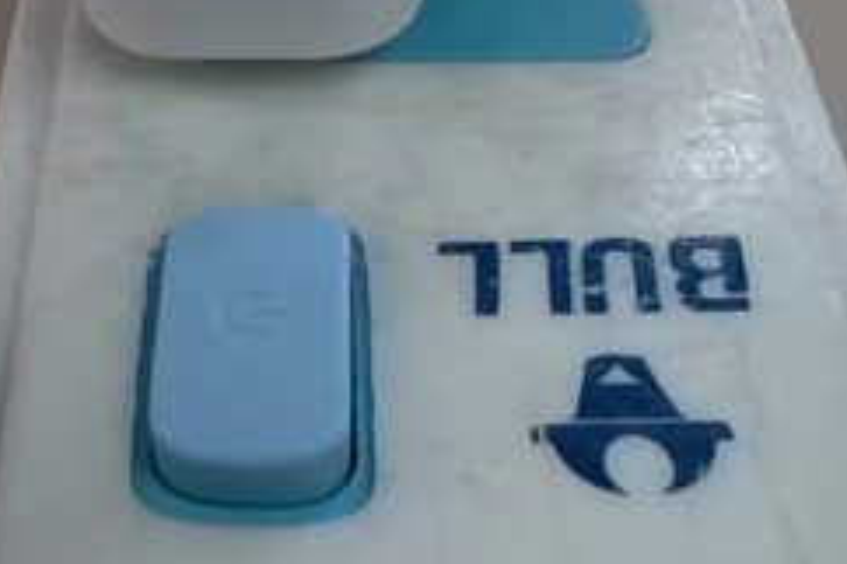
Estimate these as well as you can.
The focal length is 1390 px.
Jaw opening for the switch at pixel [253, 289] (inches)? 0.4 inches
